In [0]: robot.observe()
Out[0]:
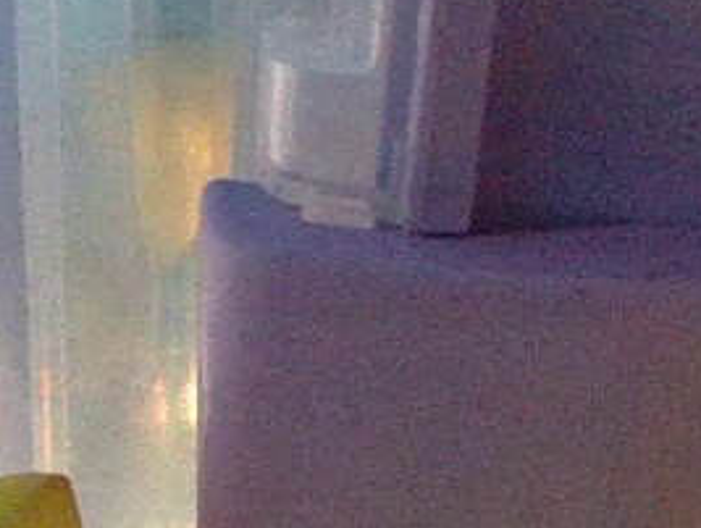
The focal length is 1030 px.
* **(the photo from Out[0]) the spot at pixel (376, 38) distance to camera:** 7 centimetres.
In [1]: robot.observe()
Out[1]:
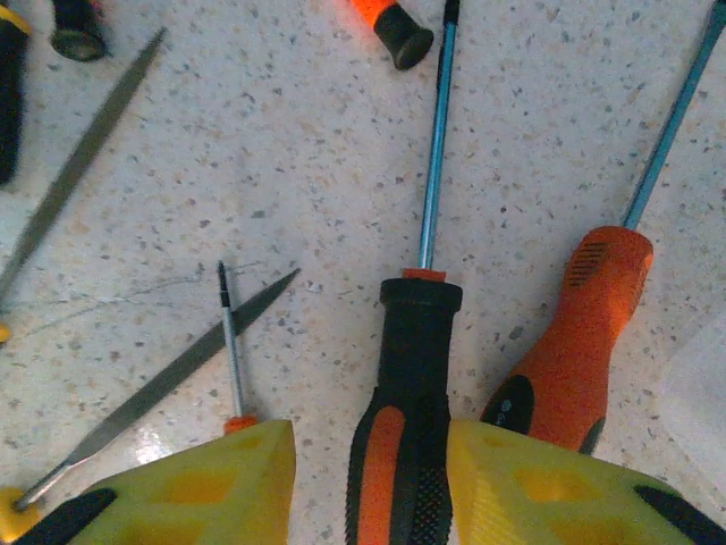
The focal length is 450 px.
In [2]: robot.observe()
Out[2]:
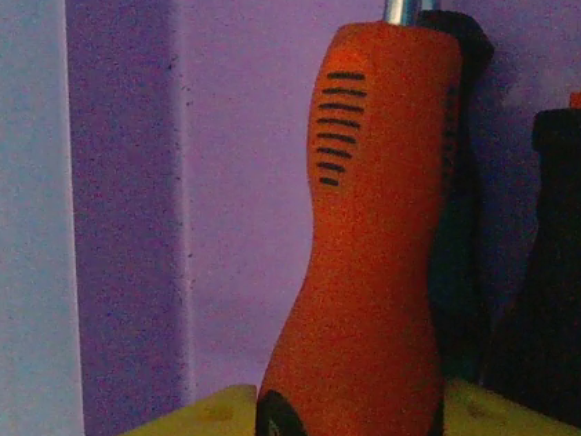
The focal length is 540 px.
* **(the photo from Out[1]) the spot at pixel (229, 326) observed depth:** 14 centimetres.
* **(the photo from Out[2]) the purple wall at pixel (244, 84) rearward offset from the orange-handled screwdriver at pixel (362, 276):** 8 centimetres.
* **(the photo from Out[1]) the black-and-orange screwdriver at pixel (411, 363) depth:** 12 centimetres.
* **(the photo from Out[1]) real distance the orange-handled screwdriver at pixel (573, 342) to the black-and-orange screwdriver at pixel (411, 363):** 5 centimetres.
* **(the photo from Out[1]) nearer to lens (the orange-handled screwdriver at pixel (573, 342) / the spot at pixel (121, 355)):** The orange-handled screwdriver at pixel (573, 342).
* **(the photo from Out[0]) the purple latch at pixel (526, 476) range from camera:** 8 centimetres.
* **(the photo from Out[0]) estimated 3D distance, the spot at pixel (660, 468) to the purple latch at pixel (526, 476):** 1 centimetre.
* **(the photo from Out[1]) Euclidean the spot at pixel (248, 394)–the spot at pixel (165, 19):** 14 centimetres.
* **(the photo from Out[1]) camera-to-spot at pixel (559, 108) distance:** 15 centimetres.
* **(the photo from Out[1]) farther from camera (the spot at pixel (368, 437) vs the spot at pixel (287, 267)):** The spot at pixel (287, 267).
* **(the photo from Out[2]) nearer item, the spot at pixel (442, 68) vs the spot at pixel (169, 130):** The spot at pixel (442, 68).
